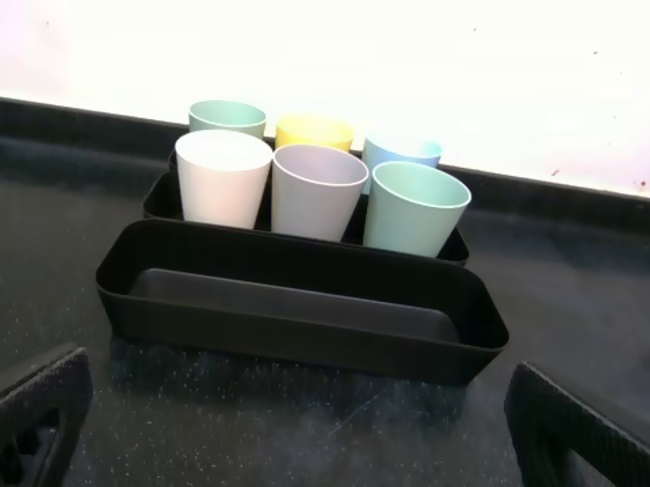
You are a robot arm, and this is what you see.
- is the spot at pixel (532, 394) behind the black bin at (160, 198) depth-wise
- no
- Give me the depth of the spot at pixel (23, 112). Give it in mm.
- 470 mm
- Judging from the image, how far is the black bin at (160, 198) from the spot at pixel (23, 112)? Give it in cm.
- 25.2 cm
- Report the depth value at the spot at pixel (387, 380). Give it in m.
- 0.298 m
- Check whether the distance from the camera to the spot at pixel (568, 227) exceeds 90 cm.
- no
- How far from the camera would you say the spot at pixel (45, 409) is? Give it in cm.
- 7.5 cm
